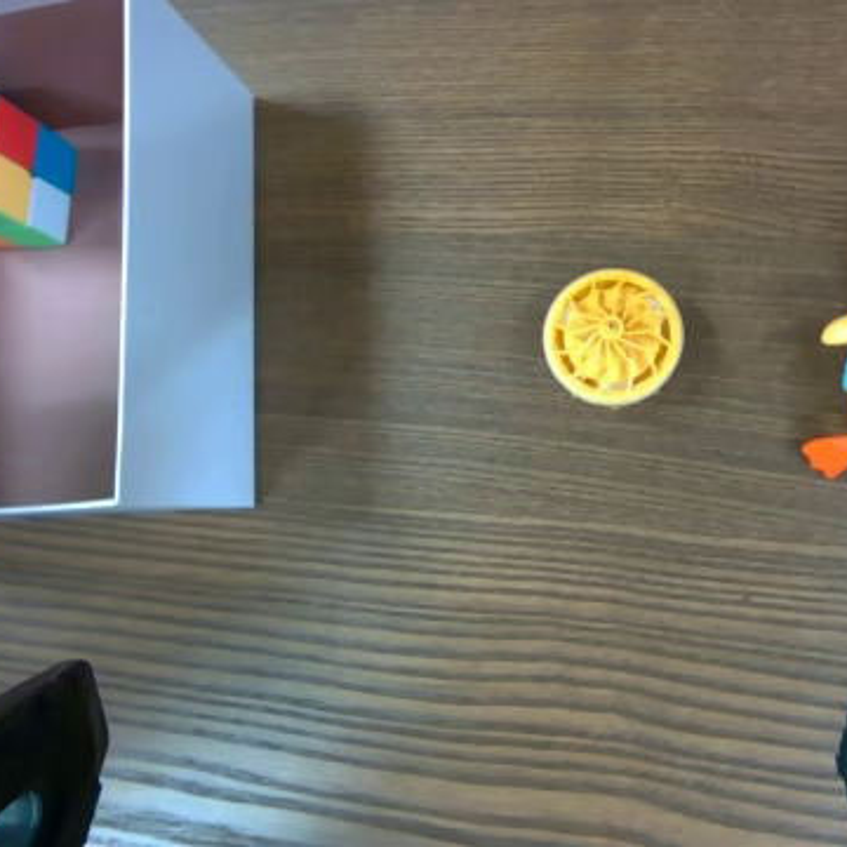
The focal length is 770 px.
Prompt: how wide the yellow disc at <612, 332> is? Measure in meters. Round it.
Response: About 0.05 meters.

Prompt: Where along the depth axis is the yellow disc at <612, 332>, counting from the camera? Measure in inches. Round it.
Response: About 11 inches.

